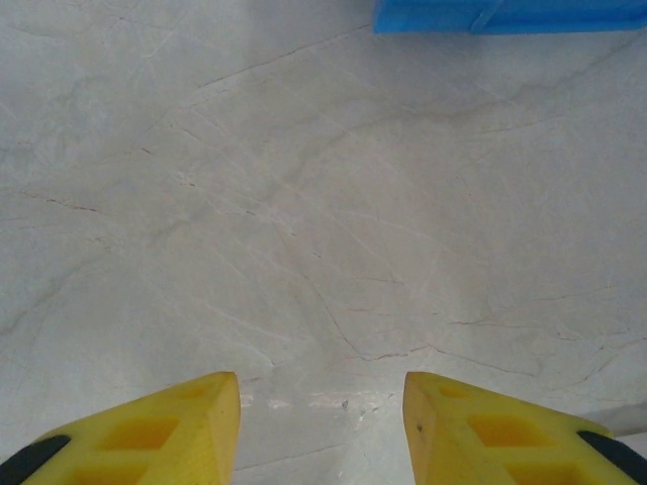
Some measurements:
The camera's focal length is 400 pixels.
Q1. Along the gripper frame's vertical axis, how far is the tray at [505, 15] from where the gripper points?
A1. 85 millimeters up

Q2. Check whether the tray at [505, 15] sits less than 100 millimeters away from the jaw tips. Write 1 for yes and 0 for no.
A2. 0

